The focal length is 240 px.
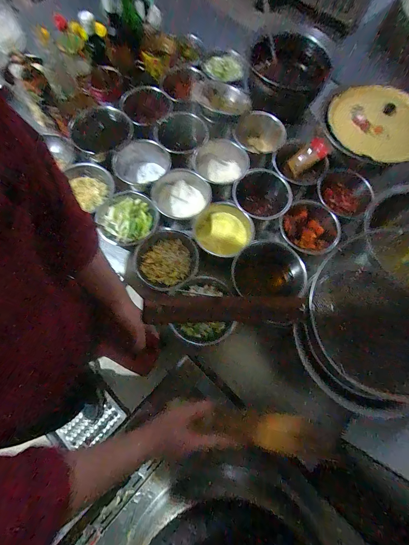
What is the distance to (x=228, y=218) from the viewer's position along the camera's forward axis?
656mm

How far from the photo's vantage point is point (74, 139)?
2.368 ft

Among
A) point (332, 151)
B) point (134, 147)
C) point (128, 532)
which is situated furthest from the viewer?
point (134, 147)

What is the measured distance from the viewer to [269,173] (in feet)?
2.270

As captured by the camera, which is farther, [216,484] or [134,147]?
[134,147]

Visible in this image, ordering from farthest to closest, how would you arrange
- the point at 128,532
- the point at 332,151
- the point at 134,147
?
the point at 134,147 > the point at 332,151 > the point at 128,532

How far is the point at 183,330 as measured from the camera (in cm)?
58.2

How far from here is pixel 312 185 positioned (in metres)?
0.674

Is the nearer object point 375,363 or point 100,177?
point 375,363

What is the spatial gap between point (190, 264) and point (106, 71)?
639 mm

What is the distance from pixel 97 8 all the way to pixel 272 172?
0.711 metres

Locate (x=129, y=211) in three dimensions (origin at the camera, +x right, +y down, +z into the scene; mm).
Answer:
(-219, -179, 697)

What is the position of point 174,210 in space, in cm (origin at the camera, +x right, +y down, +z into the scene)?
(-8.8, -18.2, 70.5)

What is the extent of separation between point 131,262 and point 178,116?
19.45 inches

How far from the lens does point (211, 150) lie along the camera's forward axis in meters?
0.750

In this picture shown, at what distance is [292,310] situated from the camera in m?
0.576

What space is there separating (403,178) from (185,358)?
75.2 centimetres

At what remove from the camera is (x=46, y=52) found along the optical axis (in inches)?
28.18

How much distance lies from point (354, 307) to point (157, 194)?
1.942ft

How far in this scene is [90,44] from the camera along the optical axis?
0.698 meters

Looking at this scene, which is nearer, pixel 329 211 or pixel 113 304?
pixel 113 304

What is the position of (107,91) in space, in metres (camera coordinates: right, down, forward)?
(-0.300, -0.561, 0.739)

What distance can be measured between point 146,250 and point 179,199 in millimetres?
183
